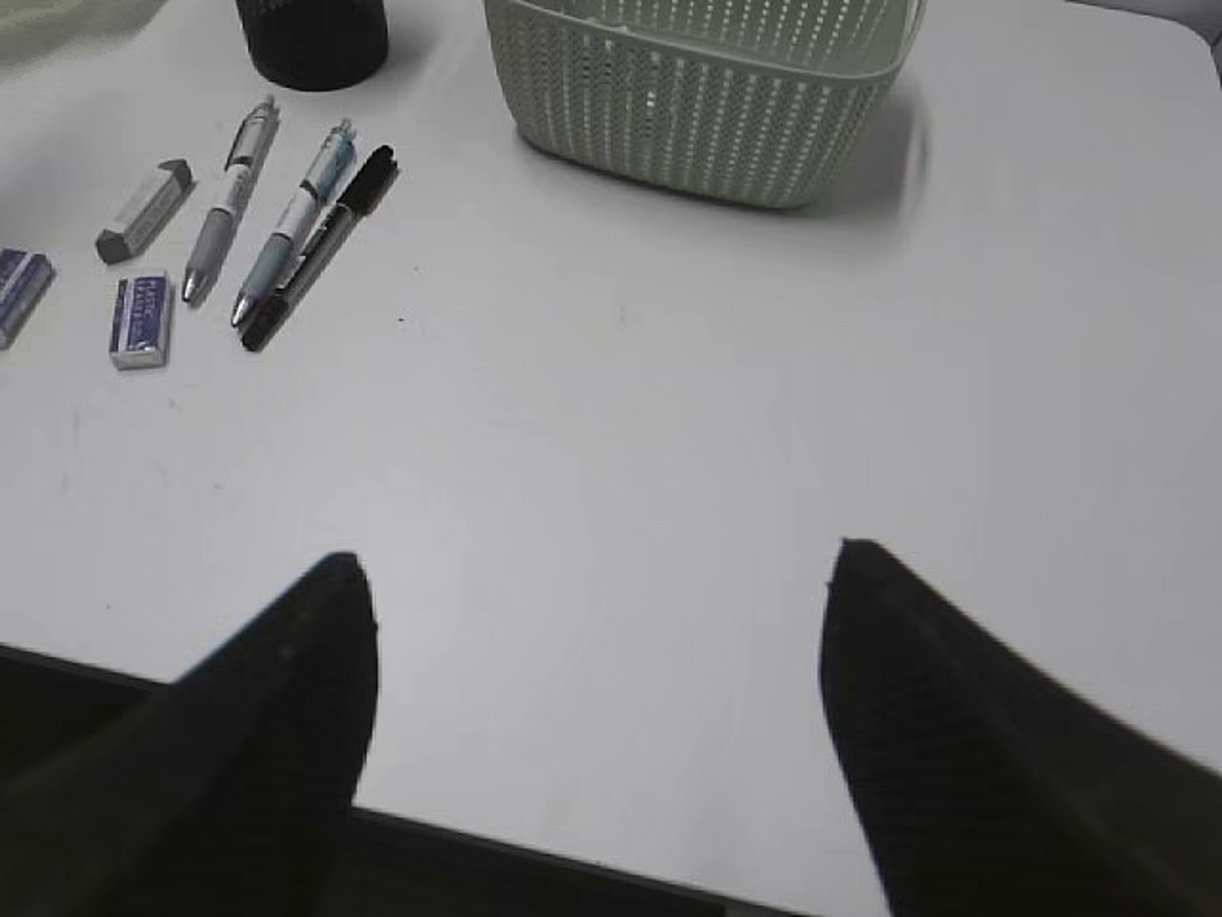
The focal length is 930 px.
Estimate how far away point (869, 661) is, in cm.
10.5
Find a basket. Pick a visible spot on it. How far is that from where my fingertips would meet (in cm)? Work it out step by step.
Where the fingertips would meet: at (605, 620), depth ≈ 12.1 cm
Basket: at (707, 85), depth ≈ 42.2 cm
Forward = object depth - fingertip depth = 42.2 - 12.1 = 30.1 cm
Right of the fingertips ≈ 4.3 cm
Down from the fingertips ≈ -17.7 cm
Straight-line distance = √(forward² + right² + down²) = √(30.1² + 4.3² + (-17.7)²) = 35.2 cm
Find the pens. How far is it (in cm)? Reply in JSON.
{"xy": [294, 220], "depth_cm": 45.1}
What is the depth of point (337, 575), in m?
0.107
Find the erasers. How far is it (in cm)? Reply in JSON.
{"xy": [144, 316], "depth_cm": 41.1}
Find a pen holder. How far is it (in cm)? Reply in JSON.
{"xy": [312, 29], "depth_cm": 49.5}
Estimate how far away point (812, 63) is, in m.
0.544
